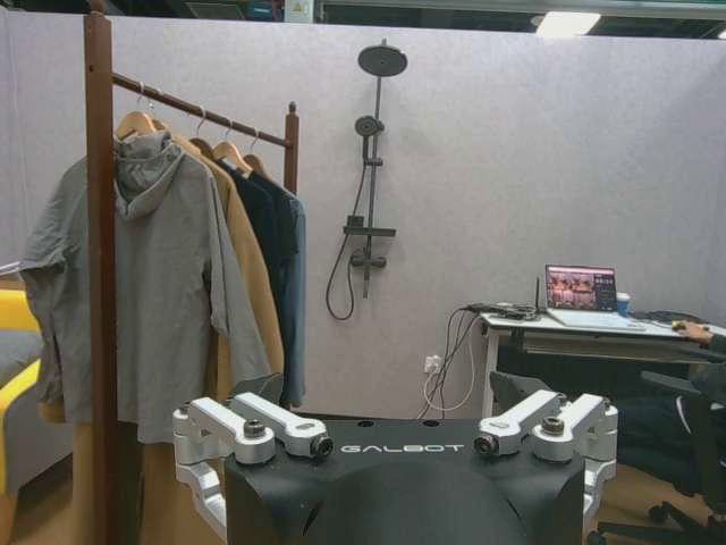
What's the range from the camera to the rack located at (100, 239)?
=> approximately 3.1 feet
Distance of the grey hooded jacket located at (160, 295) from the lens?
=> approximately 3.2 feet
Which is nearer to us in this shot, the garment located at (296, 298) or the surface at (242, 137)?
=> the garment located at (296, 298)
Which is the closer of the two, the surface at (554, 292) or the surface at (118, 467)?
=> the surface at (118, 467)
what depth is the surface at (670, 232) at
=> approximately 7.7 feet
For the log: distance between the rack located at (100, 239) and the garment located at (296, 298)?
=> approximately 1.6 feet
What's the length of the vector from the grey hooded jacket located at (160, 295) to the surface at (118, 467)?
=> approximately 1.5 feet
